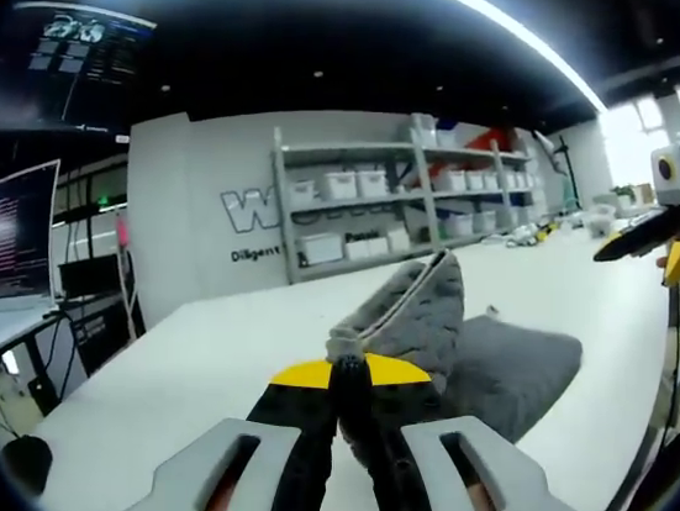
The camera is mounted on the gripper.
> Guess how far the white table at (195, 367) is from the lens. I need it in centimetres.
About 35.7 cm.
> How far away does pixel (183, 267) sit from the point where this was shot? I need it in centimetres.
Pixel (183, 267) sits about 225.3 cm away.
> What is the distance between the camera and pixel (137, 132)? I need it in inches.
I'd estimate 78.4 in.
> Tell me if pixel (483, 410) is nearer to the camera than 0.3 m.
yes
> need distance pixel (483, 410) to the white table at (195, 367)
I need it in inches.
That's roughly 16.0 in.
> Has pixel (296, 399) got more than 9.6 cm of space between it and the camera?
no
